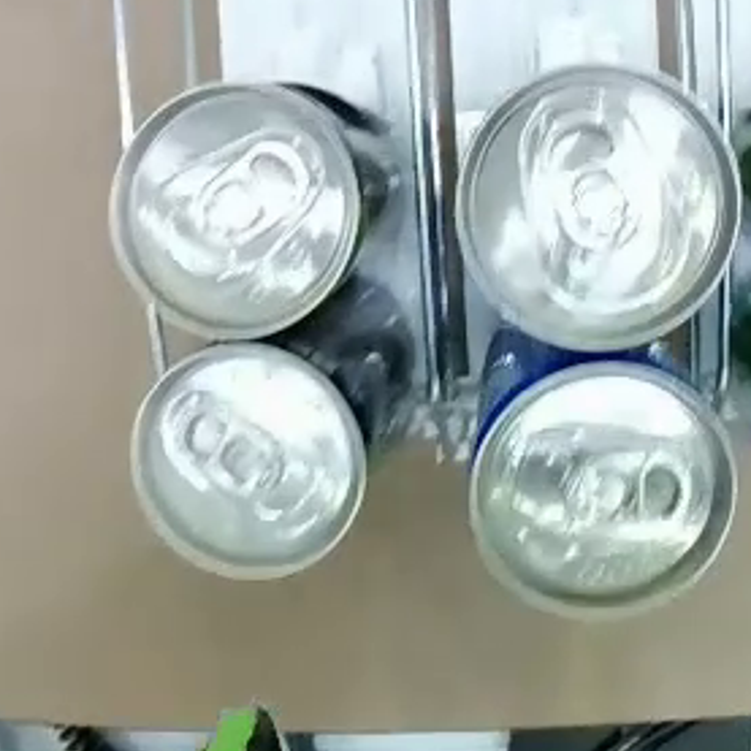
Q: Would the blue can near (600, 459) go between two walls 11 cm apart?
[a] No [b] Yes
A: [b] Yes
